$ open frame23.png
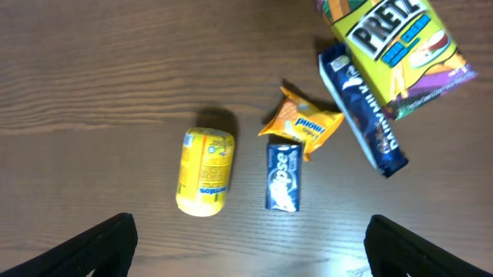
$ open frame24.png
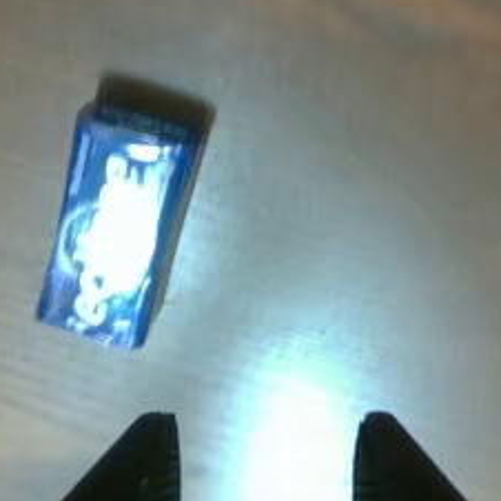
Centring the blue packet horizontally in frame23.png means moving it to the left.
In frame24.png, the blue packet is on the left.
